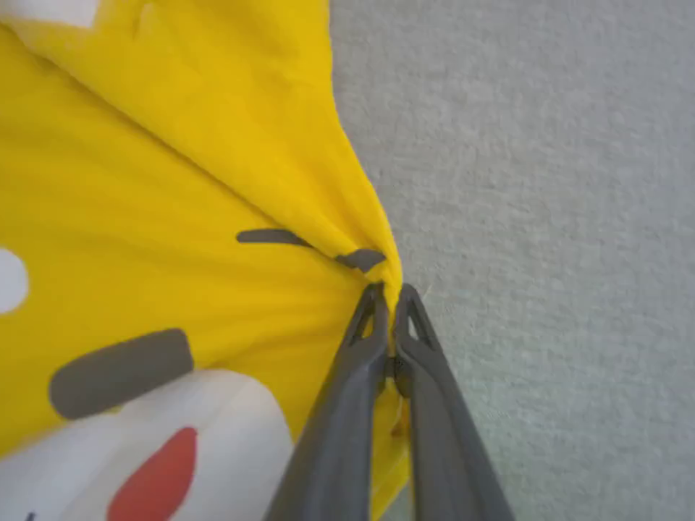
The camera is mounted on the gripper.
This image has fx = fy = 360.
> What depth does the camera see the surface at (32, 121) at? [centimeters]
10.7
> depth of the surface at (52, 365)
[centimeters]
10.2
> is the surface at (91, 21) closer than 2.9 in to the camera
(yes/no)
no
